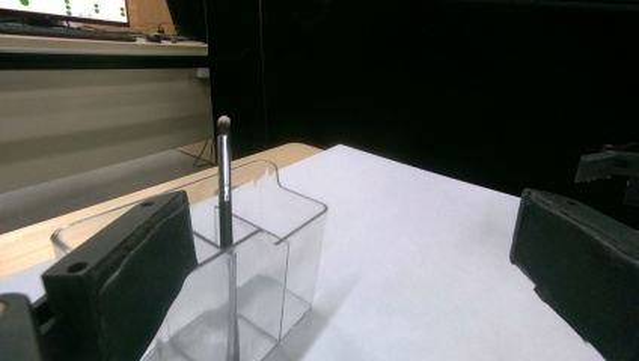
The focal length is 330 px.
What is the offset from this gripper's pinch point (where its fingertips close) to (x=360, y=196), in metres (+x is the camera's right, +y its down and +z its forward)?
(0.044, 0.013, 0.311)

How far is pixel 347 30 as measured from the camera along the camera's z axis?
1225mm

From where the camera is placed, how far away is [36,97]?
1.132 m

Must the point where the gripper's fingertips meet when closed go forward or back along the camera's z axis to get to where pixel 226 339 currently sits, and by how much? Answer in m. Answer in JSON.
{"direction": "forward", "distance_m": 0.043}

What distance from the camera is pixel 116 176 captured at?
1.772m

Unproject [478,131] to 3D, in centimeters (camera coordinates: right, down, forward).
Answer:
(51.6, -16.0, 105.9)

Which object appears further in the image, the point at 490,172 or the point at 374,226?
the point at 490,172

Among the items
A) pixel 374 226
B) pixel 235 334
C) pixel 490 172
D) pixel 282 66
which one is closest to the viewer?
pixel 235 334

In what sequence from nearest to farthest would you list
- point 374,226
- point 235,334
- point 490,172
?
point 235,334 → point 374,226 → point 490,172

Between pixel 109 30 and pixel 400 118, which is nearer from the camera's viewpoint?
pixel 400 118

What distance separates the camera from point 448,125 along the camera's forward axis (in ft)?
3.634

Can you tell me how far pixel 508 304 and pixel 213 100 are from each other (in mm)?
1273

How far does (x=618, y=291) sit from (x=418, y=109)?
1163mm

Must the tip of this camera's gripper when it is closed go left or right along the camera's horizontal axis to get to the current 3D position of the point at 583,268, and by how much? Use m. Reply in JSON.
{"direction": "right", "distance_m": 0.045}

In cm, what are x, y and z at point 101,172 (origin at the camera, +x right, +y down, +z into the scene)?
(-119.9, -4.7, 178.6)

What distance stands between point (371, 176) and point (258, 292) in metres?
0.344

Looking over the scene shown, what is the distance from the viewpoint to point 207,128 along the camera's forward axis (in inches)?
71.40

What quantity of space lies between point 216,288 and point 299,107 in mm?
1354

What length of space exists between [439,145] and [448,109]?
127 millimetres

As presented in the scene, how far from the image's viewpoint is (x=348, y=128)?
1336 millimetres

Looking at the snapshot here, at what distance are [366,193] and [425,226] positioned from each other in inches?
3.62

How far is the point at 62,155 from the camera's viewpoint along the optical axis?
125.2cm

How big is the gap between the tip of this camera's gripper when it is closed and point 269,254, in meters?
0.067

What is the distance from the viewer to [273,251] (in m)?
0.166

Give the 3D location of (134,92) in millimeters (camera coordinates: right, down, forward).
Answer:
(-805, -385, 1415)

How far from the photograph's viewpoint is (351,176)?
47.9cm

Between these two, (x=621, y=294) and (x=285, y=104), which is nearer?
(x=621, y=294)
